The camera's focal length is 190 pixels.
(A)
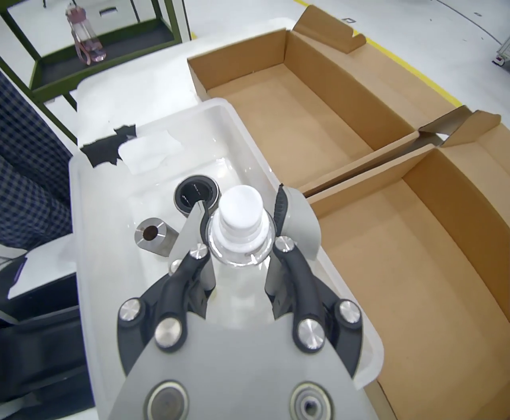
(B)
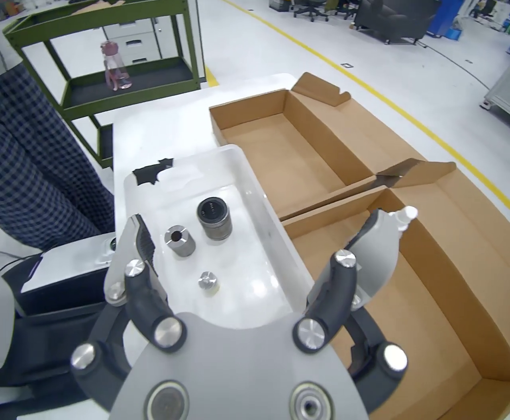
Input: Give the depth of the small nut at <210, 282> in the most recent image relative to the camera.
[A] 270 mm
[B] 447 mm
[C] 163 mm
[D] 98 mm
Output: [A]
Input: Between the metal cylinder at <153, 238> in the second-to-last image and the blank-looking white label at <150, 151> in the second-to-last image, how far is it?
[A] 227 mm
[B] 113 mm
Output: [B]
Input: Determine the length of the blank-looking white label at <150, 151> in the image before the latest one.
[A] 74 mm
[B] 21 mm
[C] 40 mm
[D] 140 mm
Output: [A]
